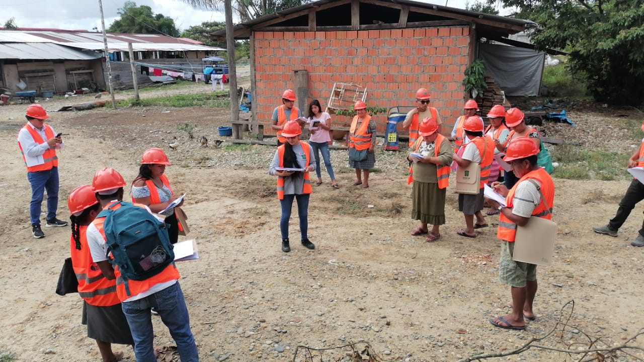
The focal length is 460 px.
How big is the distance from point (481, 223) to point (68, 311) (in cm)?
524

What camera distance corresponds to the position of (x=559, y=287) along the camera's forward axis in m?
4.77

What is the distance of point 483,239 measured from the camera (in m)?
6.14

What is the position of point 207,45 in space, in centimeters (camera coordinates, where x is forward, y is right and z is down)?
(4169, -1044, -1231)

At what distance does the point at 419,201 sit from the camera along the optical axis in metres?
5.99

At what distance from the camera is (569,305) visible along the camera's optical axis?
4410 millimetres

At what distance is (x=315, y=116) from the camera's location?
8.41 metres

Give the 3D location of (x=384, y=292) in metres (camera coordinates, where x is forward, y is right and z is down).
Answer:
(4.76, 0.65, 1.16)

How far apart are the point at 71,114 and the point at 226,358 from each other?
19.4 meters

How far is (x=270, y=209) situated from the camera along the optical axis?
755 centimetres

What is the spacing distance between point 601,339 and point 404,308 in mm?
1659

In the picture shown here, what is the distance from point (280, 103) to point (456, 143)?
6418mm

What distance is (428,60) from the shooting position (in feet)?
37.2

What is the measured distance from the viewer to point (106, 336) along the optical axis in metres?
3.44

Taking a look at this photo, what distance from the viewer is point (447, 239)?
6.15m

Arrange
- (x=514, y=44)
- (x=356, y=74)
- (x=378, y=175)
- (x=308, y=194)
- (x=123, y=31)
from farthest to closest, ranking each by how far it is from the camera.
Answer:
(x=123, y=31)
(x=514, y=44)
(x=356, y=74)
(x=378, y=175)
(x=308, y=194)

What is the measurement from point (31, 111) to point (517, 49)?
18.8 metres

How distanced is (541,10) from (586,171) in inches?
394

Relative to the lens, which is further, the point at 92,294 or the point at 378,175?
the point at 378,175

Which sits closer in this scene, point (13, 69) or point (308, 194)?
point (308, 194)

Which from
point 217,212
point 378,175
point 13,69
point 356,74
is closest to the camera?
point 217,212

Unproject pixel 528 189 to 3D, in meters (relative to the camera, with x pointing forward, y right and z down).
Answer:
(3.57, 1.60, 0.06)

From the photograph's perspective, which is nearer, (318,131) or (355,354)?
(355,354)
